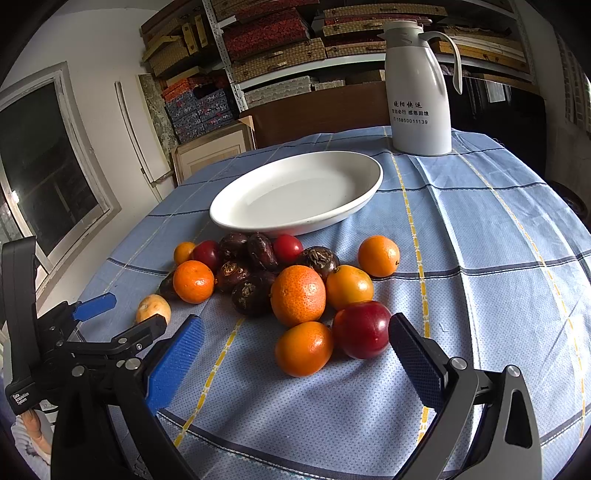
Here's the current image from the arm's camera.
> how far is it point x=359, y=184 to point x=456, y=352
(Unit: m) Number only.
0.259
> camera to point x=324, y=201 longer than camera to point x=468, y=137?
nope
> depth of point x=456, y=352
(Unit: m) Number only.
0.120
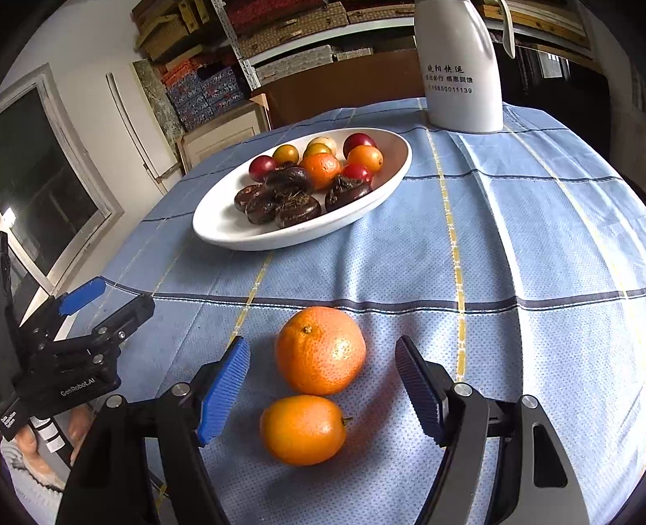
> how far is it point x=187, y=288 to point x=465, y=265
(Unit: m) Number only.
0.257
> camera to point x=465, y=265 longer than camera to point x=432, y=209?
nope
> depth of point x=198, y=320
(Unit: m) Number only.
0.197
